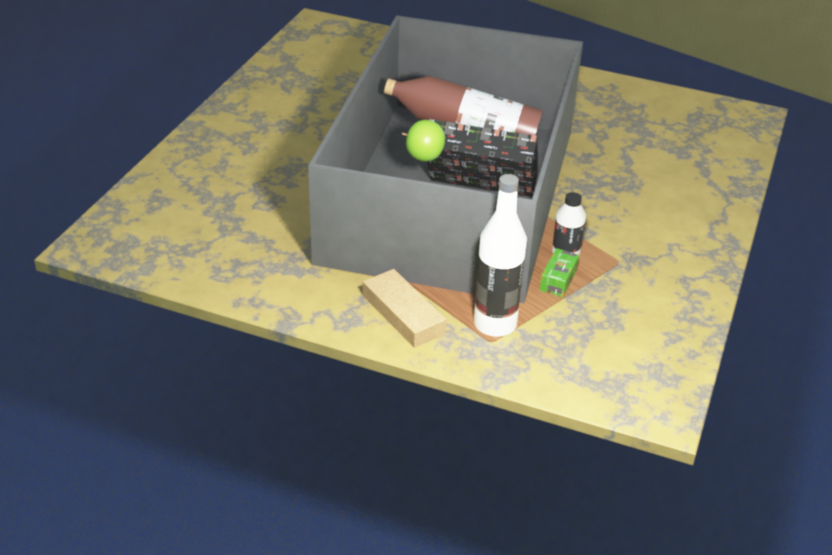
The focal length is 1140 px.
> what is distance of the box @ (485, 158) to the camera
Approx. 2.17 m
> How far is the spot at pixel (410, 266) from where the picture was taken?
Approx. 2.05 m
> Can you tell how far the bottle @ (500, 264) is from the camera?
Approx. 1.87 m
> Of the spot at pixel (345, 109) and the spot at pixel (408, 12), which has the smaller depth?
The spot at pixel (345, 109)
